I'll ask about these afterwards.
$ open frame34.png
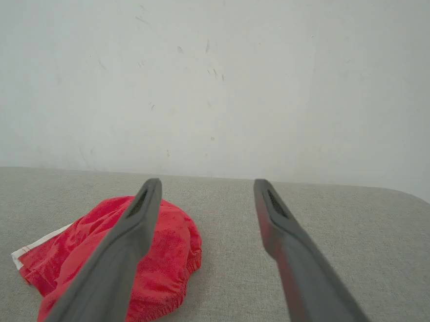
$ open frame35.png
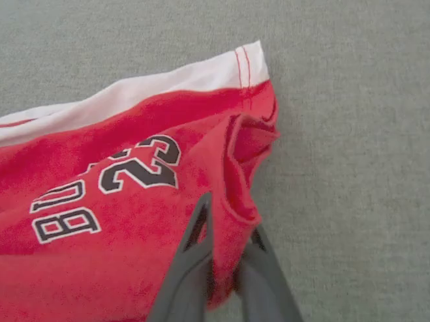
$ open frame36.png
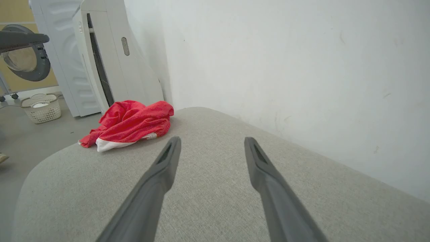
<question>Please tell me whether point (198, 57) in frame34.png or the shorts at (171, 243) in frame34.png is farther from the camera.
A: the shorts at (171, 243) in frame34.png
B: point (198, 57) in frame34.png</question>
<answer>B</answer>
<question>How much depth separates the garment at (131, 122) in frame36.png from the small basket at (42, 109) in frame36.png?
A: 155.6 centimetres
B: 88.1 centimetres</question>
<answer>B</answer>
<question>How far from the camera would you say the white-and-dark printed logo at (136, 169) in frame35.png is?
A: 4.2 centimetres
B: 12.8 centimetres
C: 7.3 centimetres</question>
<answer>B</answer>
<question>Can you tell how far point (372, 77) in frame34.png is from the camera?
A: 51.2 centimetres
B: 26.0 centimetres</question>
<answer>A</answer>
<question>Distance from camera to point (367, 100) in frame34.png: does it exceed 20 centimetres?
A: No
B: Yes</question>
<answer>B</answer>
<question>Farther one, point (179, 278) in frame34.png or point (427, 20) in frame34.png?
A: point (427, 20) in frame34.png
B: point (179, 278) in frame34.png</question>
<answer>A</answer>
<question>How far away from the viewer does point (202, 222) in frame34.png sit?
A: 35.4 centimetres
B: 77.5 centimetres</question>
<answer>A</answer>
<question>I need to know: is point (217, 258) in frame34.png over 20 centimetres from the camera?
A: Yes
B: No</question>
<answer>A</answer>
